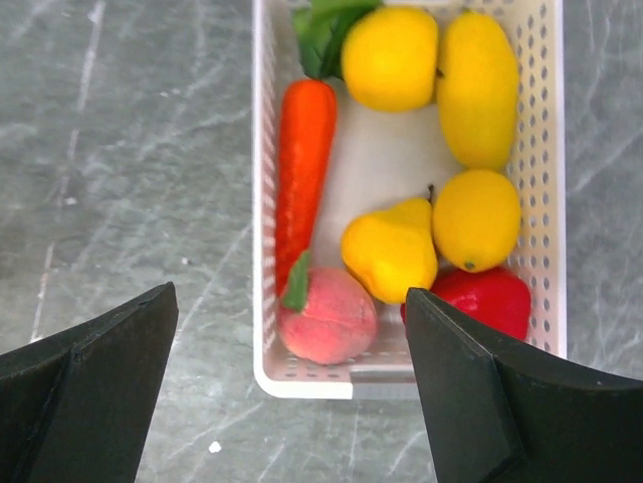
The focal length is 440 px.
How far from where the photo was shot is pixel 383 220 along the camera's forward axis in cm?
32.0

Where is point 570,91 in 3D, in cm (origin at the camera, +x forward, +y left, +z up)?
(38.4, -21.7, 13.1)

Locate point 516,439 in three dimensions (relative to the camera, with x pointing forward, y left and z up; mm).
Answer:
(71, -32, -32)

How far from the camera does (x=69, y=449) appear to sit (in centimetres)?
8.1

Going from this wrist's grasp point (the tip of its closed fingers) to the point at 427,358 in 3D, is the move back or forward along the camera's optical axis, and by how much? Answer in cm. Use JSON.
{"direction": "back", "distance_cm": 2.9}

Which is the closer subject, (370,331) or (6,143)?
(370,331)

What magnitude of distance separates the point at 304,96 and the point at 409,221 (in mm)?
123

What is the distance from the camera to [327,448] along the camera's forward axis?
1.226ft

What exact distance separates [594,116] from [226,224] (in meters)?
0.334

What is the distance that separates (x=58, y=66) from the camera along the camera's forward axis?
14.46 inches

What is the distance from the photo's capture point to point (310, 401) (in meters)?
0.373

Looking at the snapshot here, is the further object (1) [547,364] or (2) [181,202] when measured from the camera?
(2) [181,202]

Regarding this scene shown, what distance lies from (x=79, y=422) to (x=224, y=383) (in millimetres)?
301

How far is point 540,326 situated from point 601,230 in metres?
0.132

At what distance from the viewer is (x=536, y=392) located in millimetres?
65

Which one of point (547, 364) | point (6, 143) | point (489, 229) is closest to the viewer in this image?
point (547, 364)

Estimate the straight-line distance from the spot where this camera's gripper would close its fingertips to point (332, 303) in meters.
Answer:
0.155

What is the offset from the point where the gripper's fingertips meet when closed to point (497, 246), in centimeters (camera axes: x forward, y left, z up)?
(16.0, -13.4, 1.5)

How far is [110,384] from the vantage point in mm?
98

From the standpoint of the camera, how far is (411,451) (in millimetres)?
377

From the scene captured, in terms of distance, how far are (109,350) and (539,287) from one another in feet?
0.987

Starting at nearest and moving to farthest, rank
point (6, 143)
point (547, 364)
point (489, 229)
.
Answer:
point (547, 364), point (489, 229), point (6, 143)

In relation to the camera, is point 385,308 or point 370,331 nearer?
point 370,331

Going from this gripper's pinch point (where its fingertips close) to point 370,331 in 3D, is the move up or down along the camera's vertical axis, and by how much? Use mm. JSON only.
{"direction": "down", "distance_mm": 47}

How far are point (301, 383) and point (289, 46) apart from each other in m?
0.270

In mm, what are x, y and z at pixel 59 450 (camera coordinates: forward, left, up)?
(78, 48, -38)

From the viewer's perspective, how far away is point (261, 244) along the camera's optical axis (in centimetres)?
29.2
